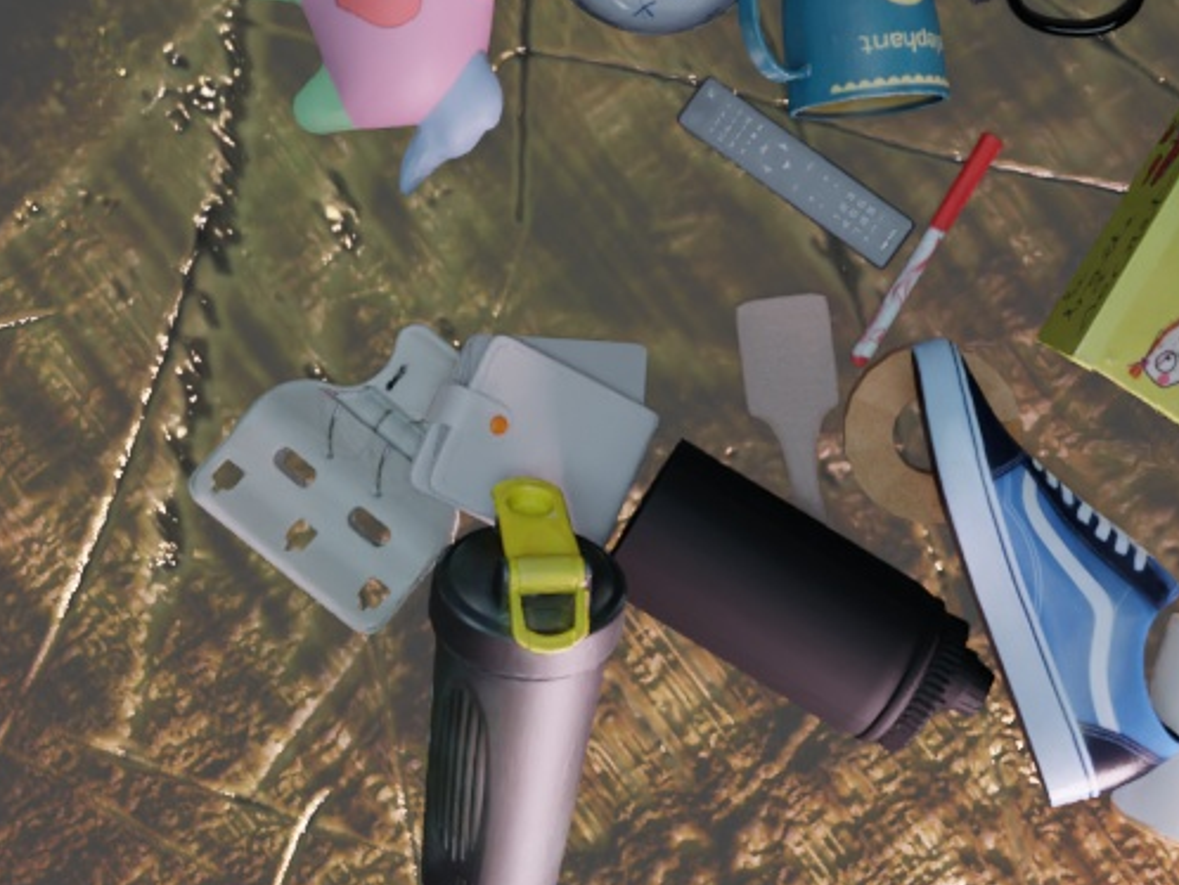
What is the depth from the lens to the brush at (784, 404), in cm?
115.4
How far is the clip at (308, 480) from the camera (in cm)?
113.5
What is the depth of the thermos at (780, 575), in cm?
111.6
